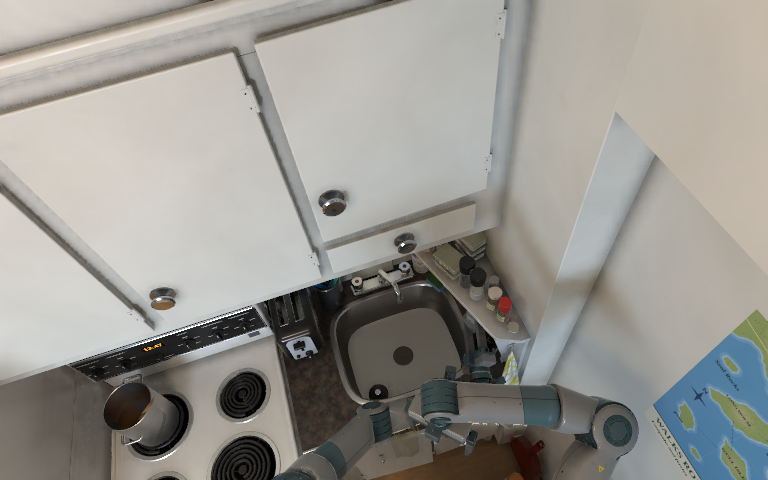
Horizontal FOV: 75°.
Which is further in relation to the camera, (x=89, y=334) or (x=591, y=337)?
(x=591, y=337)

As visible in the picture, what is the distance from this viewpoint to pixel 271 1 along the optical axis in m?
0.71

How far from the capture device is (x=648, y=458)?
122.7cm

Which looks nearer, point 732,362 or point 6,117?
point 6,117

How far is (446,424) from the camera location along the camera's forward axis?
971 millimetres

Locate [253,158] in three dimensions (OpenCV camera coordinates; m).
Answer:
(-0.243, -0.152, 0.929)

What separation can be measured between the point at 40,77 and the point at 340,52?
440mm

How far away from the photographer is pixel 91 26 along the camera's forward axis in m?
0.69

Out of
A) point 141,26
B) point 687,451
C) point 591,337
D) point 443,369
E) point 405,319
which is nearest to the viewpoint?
point 141,26

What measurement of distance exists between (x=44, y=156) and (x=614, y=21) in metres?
0.88

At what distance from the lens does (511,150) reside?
1156 mm

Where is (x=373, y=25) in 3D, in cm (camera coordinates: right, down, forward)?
(-1.7, -33.9, 78.9)

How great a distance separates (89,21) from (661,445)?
1376 mm

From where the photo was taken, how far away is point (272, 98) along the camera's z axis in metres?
0.86

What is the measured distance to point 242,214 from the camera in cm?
103.4

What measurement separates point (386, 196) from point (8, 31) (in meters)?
0.70

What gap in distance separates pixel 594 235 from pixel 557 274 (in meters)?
0.14

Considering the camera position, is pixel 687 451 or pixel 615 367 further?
pixel 615 367

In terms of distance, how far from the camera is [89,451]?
1.60m

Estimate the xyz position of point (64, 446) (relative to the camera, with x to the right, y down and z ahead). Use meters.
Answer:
(-0.953, 0.616, 1.487)

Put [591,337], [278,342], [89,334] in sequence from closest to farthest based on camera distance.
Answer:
[89,334]
[591,337]
[278,342]

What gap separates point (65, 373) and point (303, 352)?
756 millimetres

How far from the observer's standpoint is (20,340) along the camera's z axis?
1131mm
